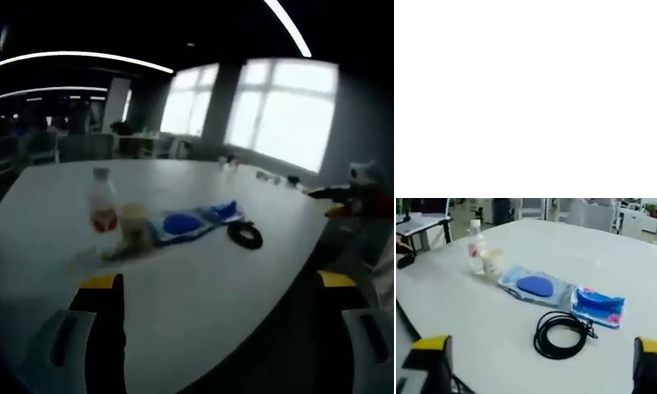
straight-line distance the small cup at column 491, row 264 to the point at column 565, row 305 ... 24 centimeters
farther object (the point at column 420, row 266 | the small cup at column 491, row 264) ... The point at column 420, row 266
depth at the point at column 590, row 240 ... 83 centimeters
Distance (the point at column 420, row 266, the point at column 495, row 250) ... 37 centimeters
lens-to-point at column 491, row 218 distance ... 419 centimeters
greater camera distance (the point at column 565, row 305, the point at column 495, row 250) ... The point at column 495, row 250
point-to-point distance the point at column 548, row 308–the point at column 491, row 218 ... 449 centimeters
